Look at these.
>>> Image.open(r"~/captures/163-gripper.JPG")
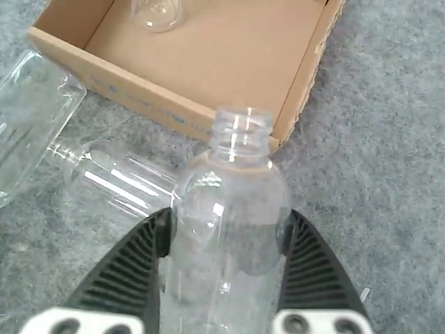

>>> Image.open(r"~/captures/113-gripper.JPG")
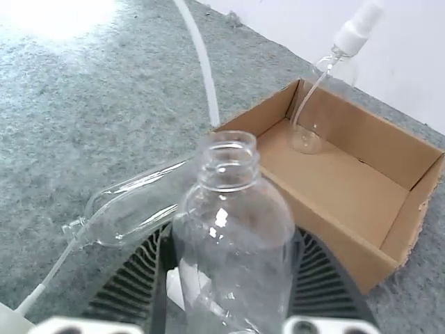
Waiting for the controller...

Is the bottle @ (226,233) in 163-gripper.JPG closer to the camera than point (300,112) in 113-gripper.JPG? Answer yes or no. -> yes
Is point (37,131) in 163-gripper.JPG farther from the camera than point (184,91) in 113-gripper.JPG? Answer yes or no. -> no
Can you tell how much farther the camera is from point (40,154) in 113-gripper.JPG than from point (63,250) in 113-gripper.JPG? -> about 5.5 centimeters
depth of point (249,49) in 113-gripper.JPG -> about 52.2 centimeters
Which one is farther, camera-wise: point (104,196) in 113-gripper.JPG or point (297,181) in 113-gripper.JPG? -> point (297,181) in 113-gripper.JPG
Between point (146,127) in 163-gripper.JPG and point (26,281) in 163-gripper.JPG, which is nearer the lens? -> point (26,281) in 163-gripper.JPG
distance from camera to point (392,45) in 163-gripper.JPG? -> about 29.3 centimeters
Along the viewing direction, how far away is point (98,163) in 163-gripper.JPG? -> about 22.9 centimeters
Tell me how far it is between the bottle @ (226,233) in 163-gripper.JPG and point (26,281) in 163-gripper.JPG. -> about 15.0 centimeters
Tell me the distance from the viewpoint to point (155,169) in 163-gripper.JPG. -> about 23.1 centimeters
